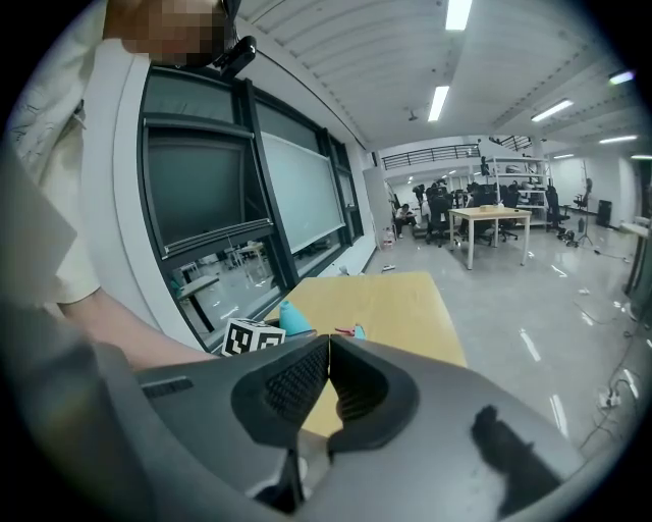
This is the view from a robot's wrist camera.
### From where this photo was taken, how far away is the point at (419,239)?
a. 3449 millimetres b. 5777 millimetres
a.

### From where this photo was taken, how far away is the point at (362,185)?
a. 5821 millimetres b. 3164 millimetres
b.

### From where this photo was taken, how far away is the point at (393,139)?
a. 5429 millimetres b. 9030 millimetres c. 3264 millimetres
c.

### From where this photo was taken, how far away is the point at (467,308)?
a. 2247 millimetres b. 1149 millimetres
b.

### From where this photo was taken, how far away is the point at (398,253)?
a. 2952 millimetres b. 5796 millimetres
a.

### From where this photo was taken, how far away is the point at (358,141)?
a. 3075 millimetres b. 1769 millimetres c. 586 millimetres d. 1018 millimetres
a.

